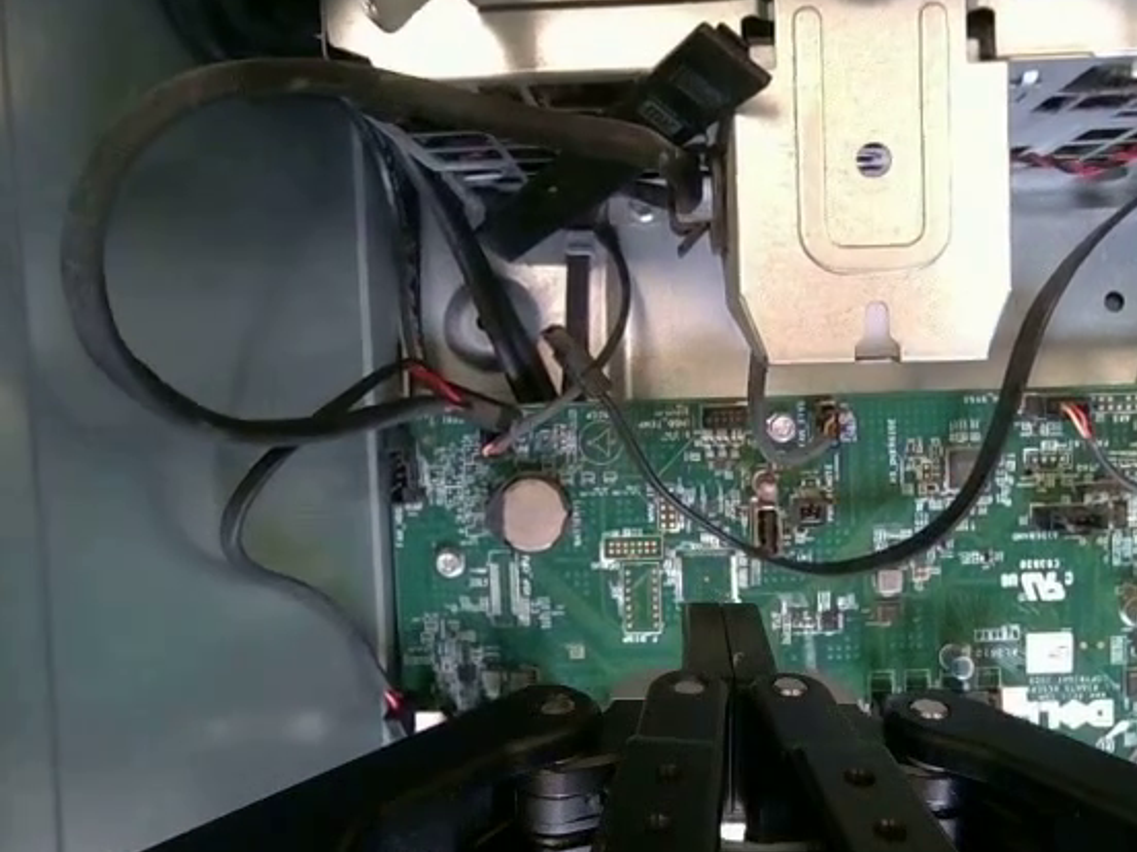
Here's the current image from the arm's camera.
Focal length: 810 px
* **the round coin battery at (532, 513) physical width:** 22 millimeters
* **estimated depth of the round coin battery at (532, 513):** 224 millimeters
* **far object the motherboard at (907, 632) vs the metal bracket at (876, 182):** the motherboard
